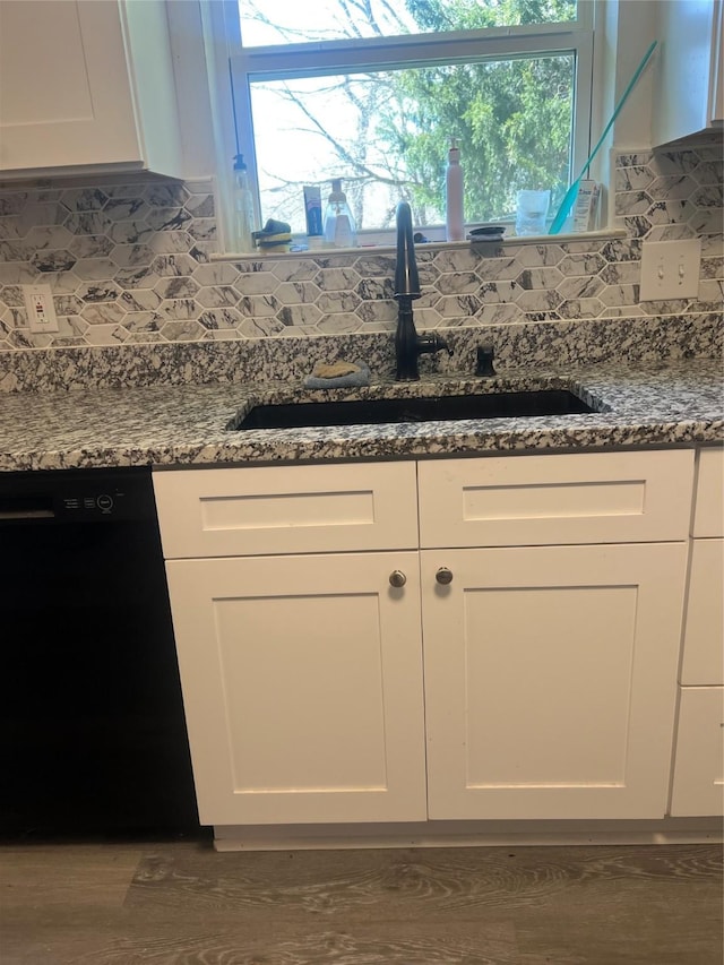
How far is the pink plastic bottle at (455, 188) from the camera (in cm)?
172.8
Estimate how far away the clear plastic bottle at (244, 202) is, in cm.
177.8
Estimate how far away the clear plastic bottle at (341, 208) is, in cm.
175.5
